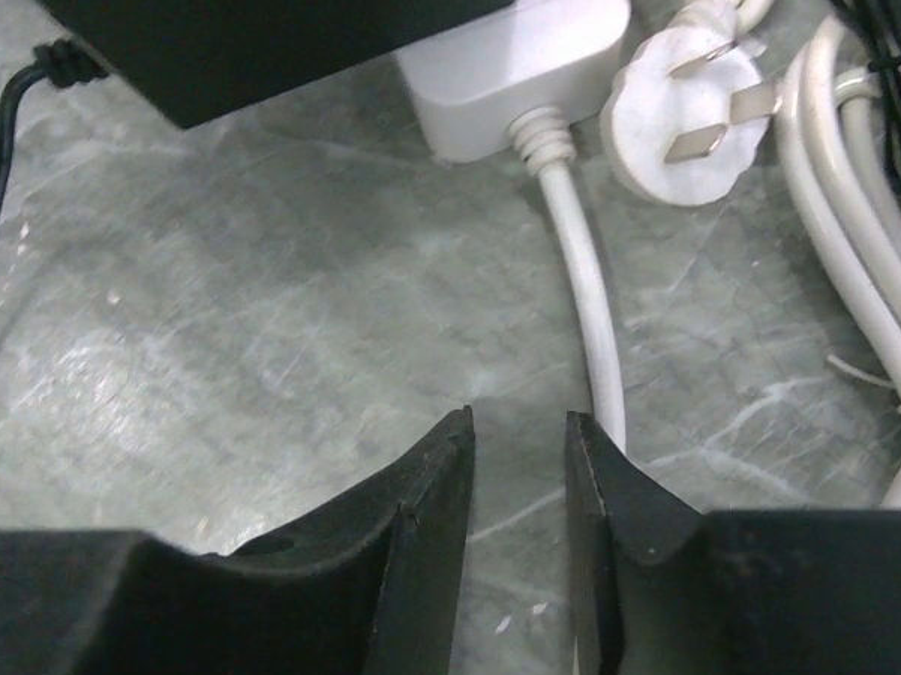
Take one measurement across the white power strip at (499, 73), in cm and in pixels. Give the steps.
Actual span ≈ 4.7 cm
Endpoints: (413, 107), (627, 23)
Apparent span = sqrt((627 - 413)^2 + (107 - 23)^2) = 230 px
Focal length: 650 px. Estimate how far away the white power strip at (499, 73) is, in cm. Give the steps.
Depth = focal length * actual span / apparent span = 650 * 4.7 / 230 = 13.3 cm
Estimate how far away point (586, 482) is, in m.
0.101
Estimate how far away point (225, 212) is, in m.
0.156
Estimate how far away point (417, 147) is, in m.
0.159
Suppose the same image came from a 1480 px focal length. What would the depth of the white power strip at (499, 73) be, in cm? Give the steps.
Depth = focal length * actual span / apparent span = 1480 * 4.7 / 230 = 30.2 cm
